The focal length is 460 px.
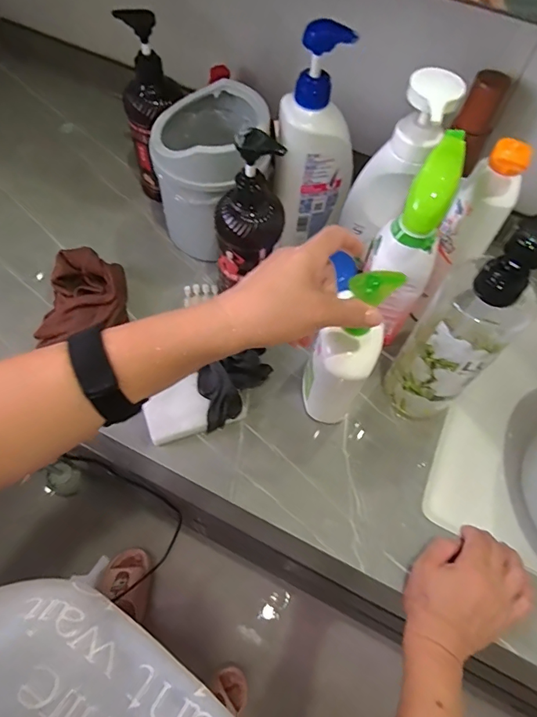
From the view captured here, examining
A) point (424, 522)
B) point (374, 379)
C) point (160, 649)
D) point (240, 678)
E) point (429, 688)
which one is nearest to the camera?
point (160, 649)

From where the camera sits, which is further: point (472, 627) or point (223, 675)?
point (223, 675)

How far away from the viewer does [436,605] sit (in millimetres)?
383

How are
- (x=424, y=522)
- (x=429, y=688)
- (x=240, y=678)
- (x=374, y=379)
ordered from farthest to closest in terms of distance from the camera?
(x=240, y=678)
(x=374, y=379)
(x=424, y=522)
(x=429, y=688)

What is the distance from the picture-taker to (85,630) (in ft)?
0.802

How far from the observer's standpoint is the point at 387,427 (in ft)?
1.646

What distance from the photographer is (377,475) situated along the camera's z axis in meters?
0.474

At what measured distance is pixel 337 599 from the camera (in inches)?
33.21

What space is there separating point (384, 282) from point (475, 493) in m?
0.330

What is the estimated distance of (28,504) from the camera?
4.002 feet

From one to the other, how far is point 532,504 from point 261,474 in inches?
13.98

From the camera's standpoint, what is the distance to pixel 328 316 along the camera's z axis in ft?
1.067

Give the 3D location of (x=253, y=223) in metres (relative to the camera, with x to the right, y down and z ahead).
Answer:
(-0.015, -0.136, 0.464)

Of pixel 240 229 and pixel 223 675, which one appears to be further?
pixel 223 675

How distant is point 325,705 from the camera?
984mm

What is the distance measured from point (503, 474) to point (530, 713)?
586mm

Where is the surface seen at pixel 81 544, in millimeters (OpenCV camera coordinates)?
(-519, 517, 1255)

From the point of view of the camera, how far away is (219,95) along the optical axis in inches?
20.85

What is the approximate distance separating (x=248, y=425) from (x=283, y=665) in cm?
87.3

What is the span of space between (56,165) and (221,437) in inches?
19.30

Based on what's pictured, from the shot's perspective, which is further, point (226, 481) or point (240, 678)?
point (240, 678)

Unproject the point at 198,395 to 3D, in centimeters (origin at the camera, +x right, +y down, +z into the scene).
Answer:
(-7.6, 4.0, 49.0)

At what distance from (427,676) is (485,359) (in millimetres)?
261
